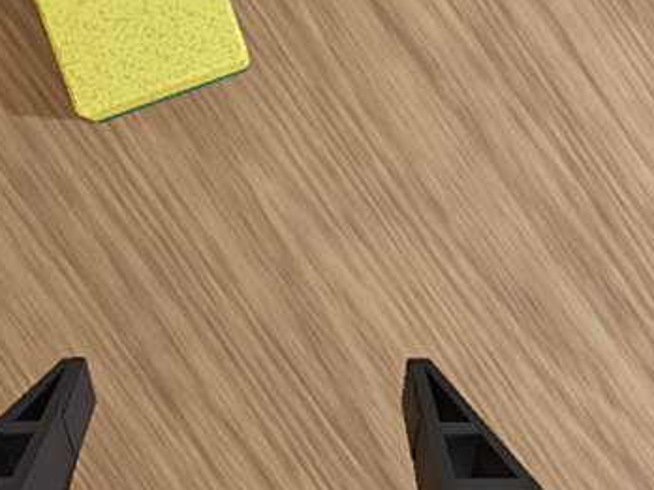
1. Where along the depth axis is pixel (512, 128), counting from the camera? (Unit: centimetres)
27.8
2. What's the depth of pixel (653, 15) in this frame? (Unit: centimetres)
27.8
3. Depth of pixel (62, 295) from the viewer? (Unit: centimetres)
27.1
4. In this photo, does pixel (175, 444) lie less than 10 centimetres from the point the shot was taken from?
no
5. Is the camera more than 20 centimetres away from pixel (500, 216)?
yes
